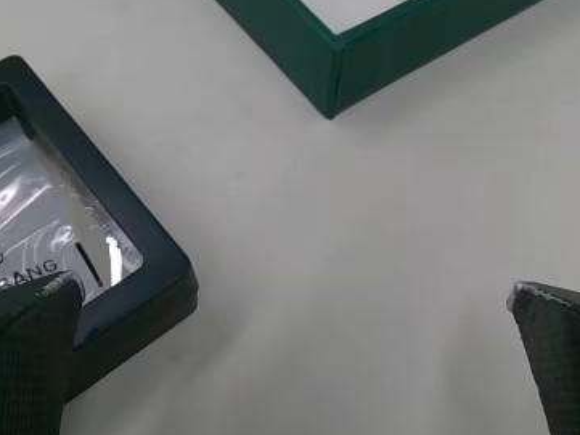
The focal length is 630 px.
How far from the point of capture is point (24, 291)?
3.41 inches

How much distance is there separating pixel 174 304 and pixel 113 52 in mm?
81

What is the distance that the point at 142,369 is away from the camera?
0.120m

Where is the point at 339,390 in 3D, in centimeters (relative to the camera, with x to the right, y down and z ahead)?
(0.9, 3.4, 11.9)

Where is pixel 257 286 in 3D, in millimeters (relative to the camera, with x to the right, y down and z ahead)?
(-7, 15, 130)

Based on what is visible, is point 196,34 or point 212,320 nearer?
point 212,320

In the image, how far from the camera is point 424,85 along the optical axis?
6.38 inches

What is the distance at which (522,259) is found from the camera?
13.6 cm

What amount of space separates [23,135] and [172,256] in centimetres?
5.1

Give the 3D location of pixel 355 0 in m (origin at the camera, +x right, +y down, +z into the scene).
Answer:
(0.017, -0.058, 0.171)

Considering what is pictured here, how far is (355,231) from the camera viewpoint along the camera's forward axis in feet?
0.454

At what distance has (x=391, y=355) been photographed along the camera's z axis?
0.123 metres

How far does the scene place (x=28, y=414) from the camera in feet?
0.244

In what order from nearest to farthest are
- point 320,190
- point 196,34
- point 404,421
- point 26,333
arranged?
point 26,333 < point 404,421 < point 320,190 < point 196,34

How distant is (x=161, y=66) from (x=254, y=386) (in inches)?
3.47

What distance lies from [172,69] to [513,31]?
3.62 inches

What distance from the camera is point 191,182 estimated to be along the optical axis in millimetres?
143

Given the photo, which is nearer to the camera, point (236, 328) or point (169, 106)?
point (236, 328)

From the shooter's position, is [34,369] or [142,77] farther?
[142,77]

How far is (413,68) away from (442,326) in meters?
0.070

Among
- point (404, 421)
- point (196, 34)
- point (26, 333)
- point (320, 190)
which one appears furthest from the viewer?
point (196, 34)

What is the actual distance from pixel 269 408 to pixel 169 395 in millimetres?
19

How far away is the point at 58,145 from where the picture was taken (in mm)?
128
